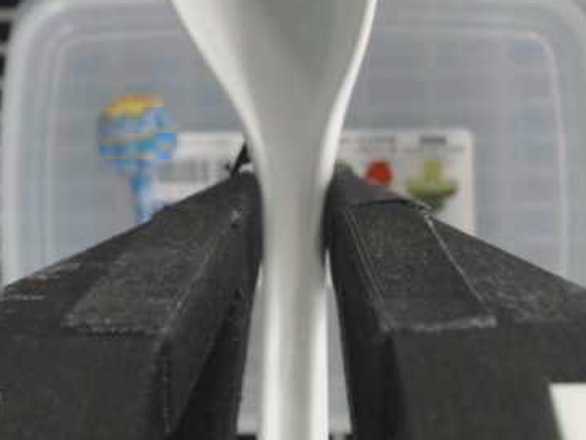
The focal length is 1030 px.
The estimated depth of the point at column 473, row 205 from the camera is 35.6 centimetres.
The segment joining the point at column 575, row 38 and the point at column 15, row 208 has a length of 20.3 centimetres.
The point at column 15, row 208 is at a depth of 35.9 centimetres.
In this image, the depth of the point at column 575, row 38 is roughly 35.6 centimetres.
